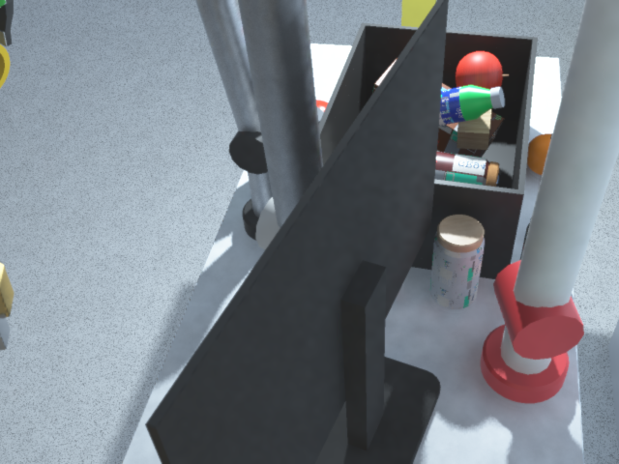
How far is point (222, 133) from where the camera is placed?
2.899 meters

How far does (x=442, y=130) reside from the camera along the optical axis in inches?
45.97

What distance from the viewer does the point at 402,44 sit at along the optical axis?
1274 mm

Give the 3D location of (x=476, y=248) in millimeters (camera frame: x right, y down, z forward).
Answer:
(217, 22, 943)

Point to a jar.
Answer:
(456, 261)

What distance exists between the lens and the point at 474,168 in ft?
3.433

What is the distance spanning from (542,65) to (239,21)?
2.539 feet

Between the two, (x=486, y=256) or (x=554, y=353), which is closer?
(x=554, y=353)

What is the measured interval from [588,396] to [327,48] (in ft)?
3.863

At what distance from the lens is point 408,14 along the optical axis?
7.850ft

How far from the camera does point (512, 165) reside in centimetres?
123.3

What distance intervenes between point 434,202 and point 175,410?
62.2cm

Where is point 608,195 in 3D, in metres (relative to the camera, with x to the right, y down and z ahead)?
(1.042, -0.126, 2.511)

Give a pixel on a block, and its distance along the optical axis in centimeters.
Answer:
(475,132), 109.3 centimeters

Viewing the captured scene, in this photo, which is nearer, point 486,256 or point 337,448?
point 337,448

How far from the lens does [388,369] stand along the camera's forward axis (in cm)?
94.9

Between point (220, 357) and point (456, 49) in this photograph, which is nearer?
point (220, 357)

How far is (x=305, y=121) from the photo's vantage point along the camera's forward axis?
787mm

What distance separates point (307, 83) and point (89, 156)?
2261 millimetres
